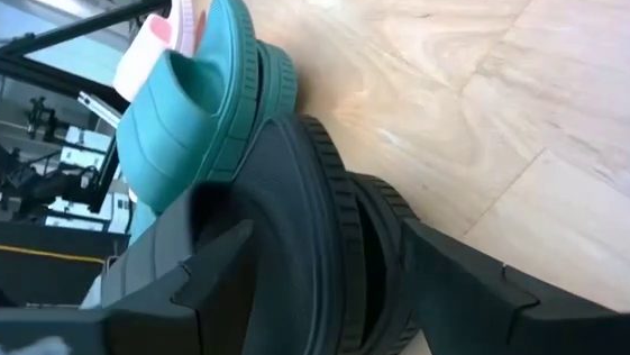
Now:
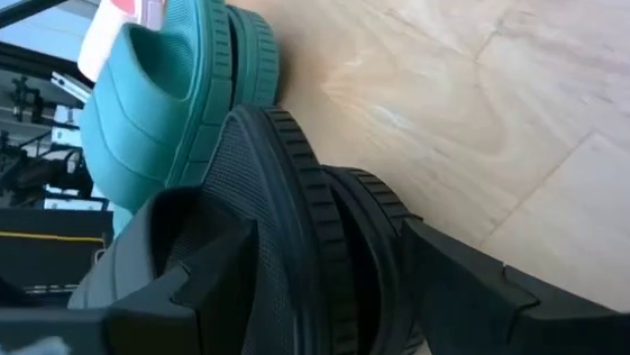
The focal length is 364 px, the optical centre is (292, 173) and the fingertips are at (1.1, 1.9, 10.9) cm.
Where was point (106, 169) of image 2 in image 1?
[139, 170]
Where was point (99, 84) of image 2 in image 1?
[138, 99]
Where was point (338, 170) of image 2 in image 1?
[357, 175]
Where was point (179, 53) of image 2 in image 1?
[210, 77]
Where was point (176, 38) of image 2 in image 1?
[209, 65]
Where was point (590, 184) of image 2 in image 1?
[542, 189]
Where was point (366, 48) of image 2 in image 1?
[372, 82]
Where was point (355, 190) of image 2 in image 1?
[370, 192]
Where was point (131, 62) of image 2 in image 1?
[171, 80]
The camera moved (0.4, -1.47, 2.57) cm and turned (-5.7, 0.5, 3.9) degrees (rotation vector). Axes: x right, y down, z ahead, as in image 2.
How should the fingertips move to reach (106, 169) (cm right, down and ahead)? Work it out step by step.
Match in image 1: (139, 170)
Lens distortion: small
Without the rotation = (139, 170) rotated by (5.7, -0.5, -3.9) degrees = (133, 144)
Parallax in x = 133 − 106 = 27 px
Pixels from centre = 133 − 292 = -159 px
Depth = (focal length × move right − pixels from centre × move ahead) / parallax = (364 × 0.4 − (-159) × 2.57) / 27 = (145.6 − (-408.63)) / 27 = 554.23 / 27 = 20.5 cm
Right of the camera ≈ -10.6 cm
Down from the camera ≈ -0.2 cm
From the fingertips = (right, down, depth) − fingertips = (-10.6, -0.2, 20.5) − (1.1, 1.9, 10.9) = (-11.7, -2.1, 9.6) cm
Is that point where the fingertips would close? no
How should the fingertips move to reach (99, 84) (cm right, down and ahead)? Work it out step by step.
Match in image 1: (138, 99)
Lens distortion: small
Without the rotation = (138, 99) rotated by (5.7, -0.5, -3.9) degrees = (124, 71)
Parallax in x = 124 − 99 = 25 px
Pixels from centre = 124 − 292 = -168 px
Depth = (focal length × move right − pixels from centre × move ahead) / parallax = (364 × 0.4 − (-168) × 2.57) / 25 = (145.6 − (-431.76)) / 25 = 577.36 / 25 = 23.1 cm
Right of the camera ≈ -12.4 cm
Down from the camera ≈ -5.7 cm
From the fingertips = (right, down, depth) − fingertips = (-12.4, -5.7, 23.1) − (1.1, 1.9, 10.9) = (-13.5, -7.6, 12.2) cm
Is that point where the fingertips would close? no
